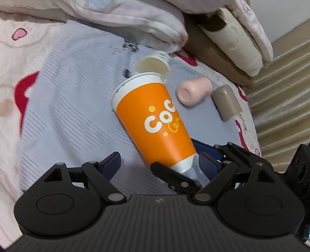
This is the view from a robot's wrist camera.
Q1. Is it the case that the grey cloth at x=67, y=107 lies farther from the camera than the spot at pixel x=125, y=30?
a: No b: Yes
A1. a

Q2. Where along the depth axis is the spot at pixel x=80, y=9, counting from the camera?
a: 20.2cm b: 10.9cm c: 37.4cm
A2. a

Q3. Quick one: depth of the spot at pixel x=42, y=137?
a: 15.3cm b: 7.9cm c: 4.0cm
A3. a

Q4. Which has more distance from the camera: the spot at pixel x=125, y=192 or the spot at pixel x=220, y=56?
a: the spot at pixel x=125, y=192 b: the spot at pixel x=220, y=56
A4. b

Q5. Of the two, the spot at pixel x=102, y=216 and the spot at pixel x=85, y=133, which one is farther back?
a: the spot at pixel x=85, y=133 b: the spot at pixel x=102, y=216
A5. a

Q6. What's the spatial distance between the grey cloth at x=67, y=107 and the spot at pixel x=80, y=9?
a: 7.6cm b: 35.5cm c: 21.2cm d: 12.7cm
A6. c

